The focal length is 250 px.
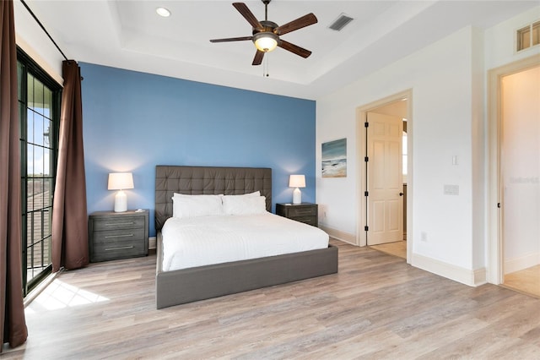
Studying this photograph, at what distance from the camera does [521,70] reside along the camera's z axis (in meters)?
2.69

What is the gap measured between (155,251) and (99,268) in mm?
858

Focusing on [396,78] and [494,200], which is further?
[396,78]

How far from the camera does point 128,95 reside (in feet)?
13.4

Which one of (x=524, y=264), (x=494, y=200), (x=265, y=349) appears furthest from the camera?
(x=524, y=264)

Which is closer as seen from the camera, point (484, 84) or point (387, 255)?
point (484, 84)

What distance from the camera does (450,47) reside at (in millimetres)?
3049

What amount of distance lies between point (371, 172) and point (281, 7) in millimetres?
3091

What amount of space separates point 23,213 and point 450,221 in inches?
190

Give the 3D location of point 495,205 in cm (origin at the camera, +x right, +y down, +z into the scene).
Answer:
(264, 30, 288)

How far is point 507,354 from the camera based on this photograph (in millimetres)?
1725

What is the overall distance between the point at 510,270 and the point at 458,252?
1051mm

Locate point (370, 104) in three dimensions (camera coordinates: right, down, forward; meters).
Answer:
(1.73, -1.30, 4.22)

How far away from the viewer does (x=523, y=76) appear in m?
3.33

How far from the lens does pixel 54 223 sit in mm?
3090

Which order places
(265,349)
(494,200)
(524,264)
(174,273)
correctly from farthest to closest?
(524,264) → (494,200) → (174,273) → (265,349)

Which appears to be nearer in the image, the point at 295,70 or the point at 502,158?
the point at 502,158

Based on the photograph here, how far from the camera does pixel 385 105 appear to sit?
13.3 feet

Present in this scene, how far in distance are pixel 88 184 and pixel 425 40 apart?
5.26 meters

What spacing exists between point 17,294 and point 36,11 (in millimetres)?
2788

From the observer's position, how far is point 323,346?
1.80m

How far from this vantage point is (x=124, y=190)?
13.5 ft

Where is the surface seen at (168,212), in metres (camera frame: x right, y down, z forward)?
(-1.76, 0.56, 4.25)
